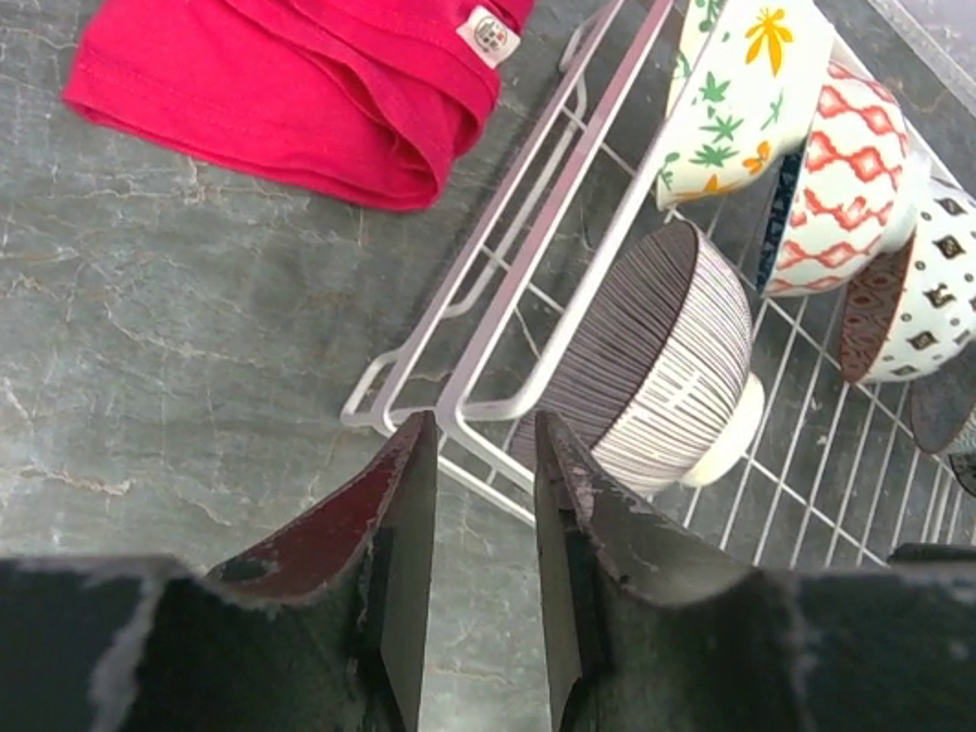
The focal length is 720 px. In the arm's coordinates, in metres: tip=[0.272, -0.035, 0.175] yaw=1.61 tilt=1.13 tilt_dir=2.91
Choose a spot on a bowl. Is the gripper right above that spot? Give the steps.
Bowl: pixel (844, 203)
Spot straight below the gripper: (280, 447)
Gap right in the image ≈ 0.196 m
Gap up in the image ≈ 0.098 m
Image right, in the arm's axes = (cos(yaw), sin(yaw)) = (cos(1.61), sin(1.61)) = (-0.039, 0.999)
Image up, in the arm's axes = (-sin(yaw), cos(yaw)) = (-0.999, -0.039)
Move = gap right × image right + gap up × image up = 0.196 × (-0.039, 0.999) + 0.098 × (-0.999, -0.039) = (-0.106, 0.192) m
Target = tip + move = (0.272, -0.035) + (-0.106, 0.192) = (0.166, 0.157) m
Length of the move = √((-0.106)² + 0.192²) = 0.219 m
Lined up (within 0.02 m)? 0.219 ≥ 0.02, so no
